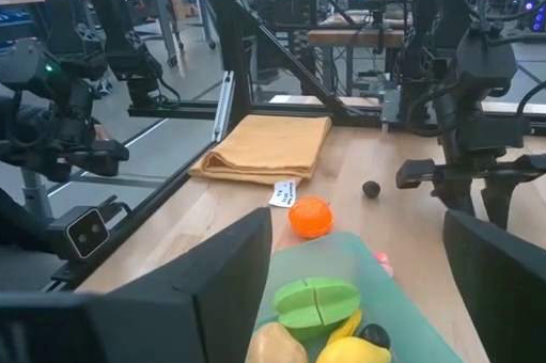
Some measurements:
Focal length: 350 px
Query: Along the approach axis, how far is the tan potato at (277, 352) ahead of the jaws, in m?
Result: 0.092
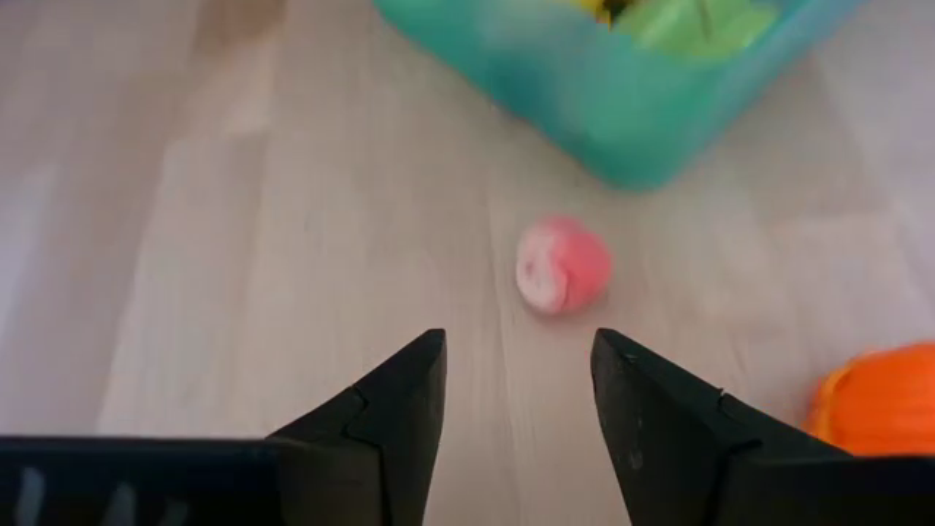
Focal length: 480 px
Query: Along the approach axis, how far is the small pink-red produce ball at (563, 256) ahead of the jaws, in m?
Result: 0.038
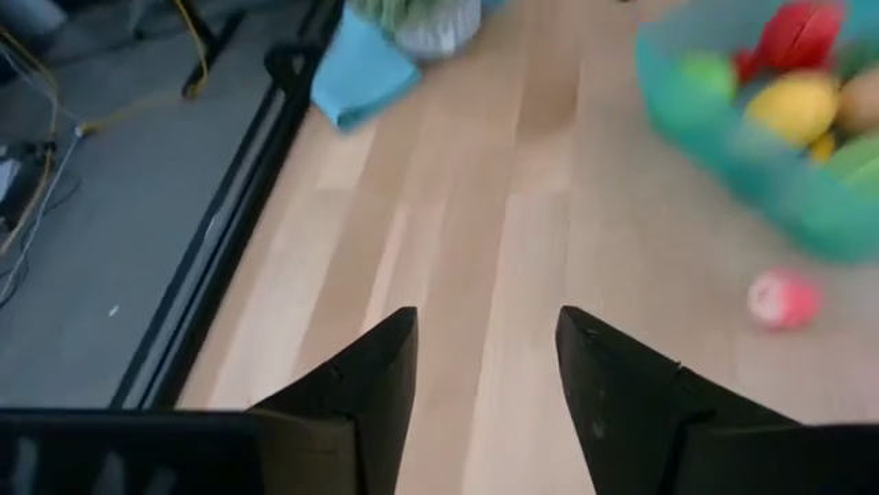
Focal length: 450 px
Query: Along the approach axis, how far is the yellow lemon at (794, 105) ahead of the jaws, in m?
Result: 0.175
